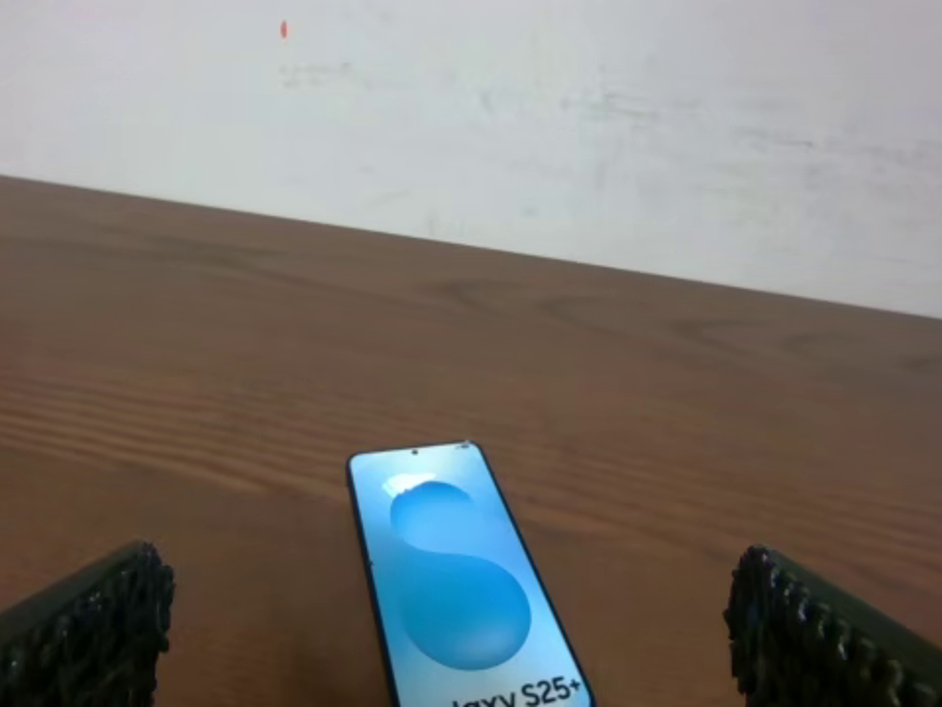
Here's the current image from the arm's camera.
Operator: The gripper should point straight at the phone located at (475, 645). How far must it move in each in-plane direction?
A) right: 0.3 in / down: 5.7 in B) right: 0.3 in / up: 5.7 in
Robot: A
